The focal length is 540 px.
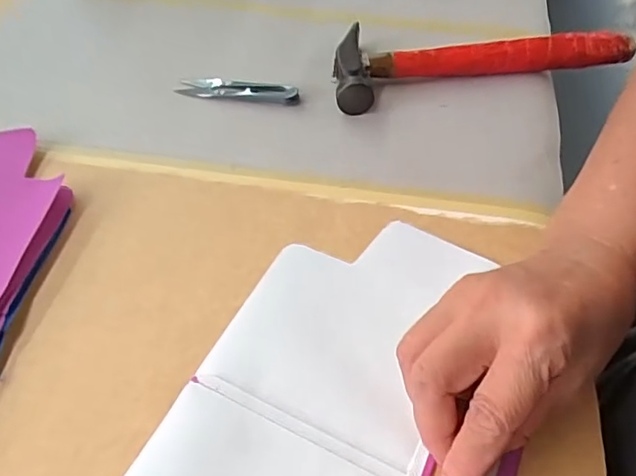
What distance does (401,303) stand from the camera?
31.4cm

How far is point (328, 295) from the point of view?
1.043 feet

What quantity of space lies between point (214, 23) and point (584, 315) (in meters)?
0.424

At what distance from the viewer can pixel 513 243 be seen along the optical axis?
331 millimetres

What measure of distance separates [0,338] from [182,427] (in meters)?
0.123

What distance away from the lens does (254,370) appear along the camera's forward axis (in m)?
0.288

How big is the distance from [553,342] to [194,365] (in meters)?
0.183

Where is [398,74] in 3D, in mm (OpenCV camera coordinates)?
(66, -133, 436)

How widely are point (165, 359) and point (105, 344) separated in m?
0.038

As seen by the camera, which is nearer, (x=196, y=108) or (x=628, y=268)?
(x=628, y=268)

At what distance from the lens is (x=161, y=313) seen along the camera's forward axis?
1.037 feet

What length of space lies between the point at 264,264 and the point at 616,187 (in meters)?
0.204

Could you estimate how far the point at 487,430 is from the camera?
22.5 cm

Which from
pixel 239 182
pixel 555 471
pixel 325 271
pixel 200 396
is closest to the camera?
pixel 555 471

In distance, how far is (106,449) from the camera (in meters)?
0.268

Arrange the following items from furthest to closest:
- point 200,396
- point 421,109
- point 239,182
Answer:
point 421,109
point 239,182
point 200,396

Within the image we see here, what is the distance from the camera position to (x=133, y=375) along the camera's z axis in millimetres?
293

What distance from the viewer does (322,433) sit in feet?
0.880

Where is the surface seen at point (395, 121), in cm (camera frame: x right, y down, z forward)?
(6.1, -9.1, 42.0)

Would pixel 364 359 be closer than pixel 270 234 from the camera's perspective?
Yes

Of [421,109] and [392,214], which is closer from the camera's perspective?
[392,214]

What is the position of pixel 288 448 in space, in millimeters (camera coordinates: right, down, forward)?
(-14, 103, 264)

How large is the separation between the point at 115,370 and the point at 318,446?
120mm
